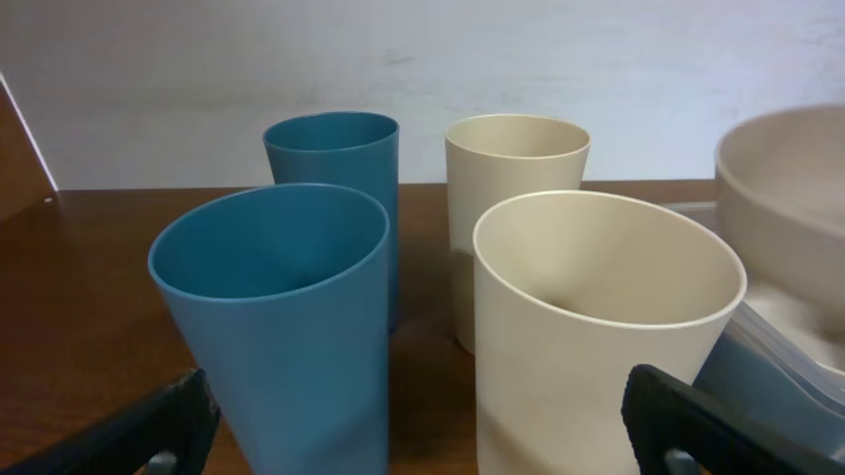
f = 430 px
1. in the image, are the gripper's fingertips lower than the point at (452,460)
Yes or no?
no
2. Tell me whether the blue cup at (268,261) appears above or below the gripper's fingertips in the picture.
above
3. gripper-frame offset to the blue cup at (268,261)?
left 7.5 cm, down 3.0 cm, forward 11.1 cm
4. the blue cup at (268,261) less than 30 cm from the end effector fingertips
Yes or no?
yes
